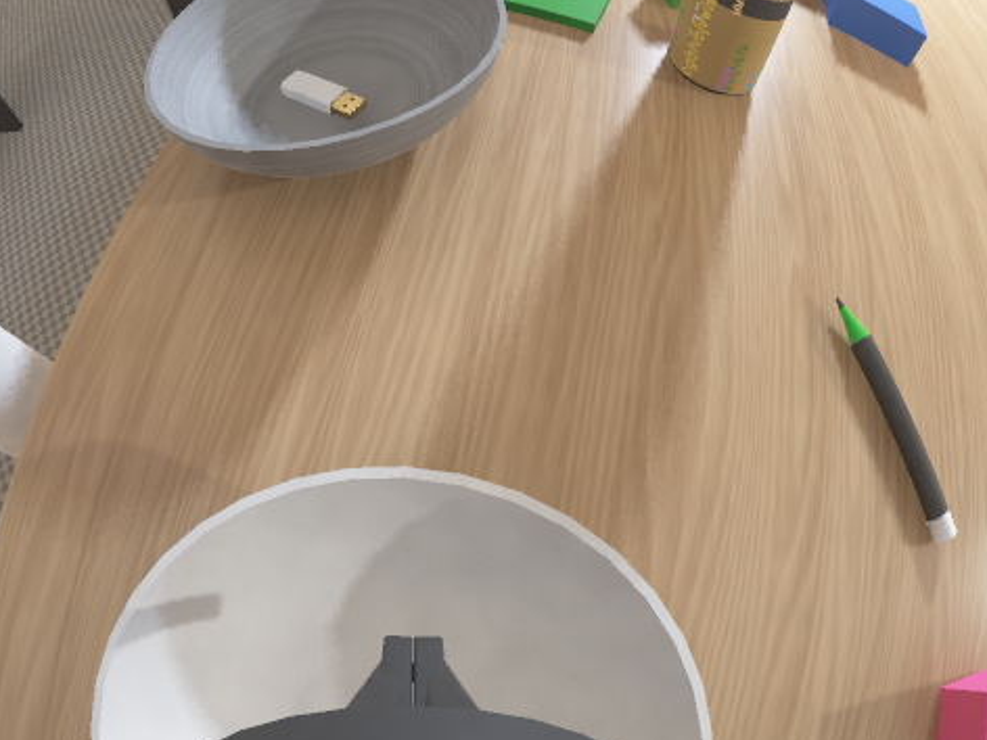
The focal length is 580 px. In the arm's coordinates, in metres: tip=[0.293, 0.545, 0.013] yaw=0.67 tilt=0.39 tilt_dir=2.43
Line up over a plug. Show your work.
Plug: at (323, 95)
Going straight down, the gripper lands at: (424, 634)
Error right in the image ≈ -0.050 m
Error up in the image ≈ 0.225 m
Image right, in the arm's axes = (cos(yaw), sin(yaw)) = (cos(0.67), sin(0.67)) = (0.784, 0.621)
Image up, in the arm's axes = (-sin(yaw), cos(yaw)) = (-0.621, 0.784)
Move = error right * image right + error up * image up = -0.050 * (0.784, 0.621) + 0.225 * (-0.621, 0.784) = (-0.179, 0.145) m
Target = tip + move = (0.293, 0.545) + (-0.179, 0.145) = (0.114, 0.690) m
Length of the move = sqrt((-0.179)^2 + 0.145^2) = 0.230 m
Lined up already (within 0.02 m)? 0.230 >= 0.02, so no
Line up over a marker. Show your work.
Marker: at (900, 427)
Going straight down, the gripper lands at: (424, 634)
Error right in the image ≈ 0.191 m
Error up in the image ≈ 0.063 m
Image right, in the arm's axes = (cos(yaw), sin(yaw)) = (cos(0.67), sin(0.67)) = (0.784, 0.621)
Image up, in the arm's axes = (-sin(yaw), cos(yaw)) = (-0.621, 0.784)
Move = error right * image right + error up * image up = 0.191 * (0.784, 0.621) + 0.063 * (-0.621, 0.784) = (0.111, 0.168) m
Target = tip + move = (0.293, 0.545) + (0.111, 0.168) = (0.404, 0.713) m
Length of the move = sqrt(0.111^2 + 0.168^2) = 0.201 m
Lined up already (within 0.02 m)? 0.201 >= 0.02, so no
